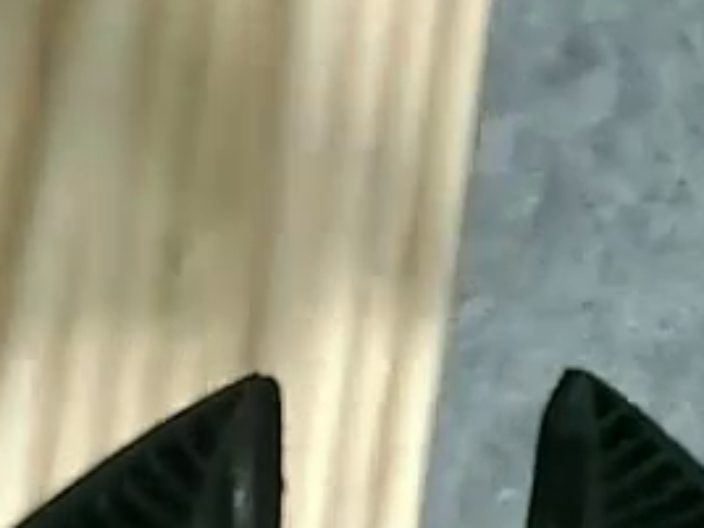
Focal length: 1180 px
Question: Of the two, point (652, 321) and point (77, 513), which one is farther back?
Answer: point (652, 321)

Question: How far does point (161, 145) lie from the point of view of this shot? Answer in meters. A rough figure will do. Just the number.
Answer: 0.14

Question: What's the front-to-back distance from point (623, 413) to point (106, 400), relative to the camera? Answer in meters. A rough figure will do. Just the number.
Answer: 0.03

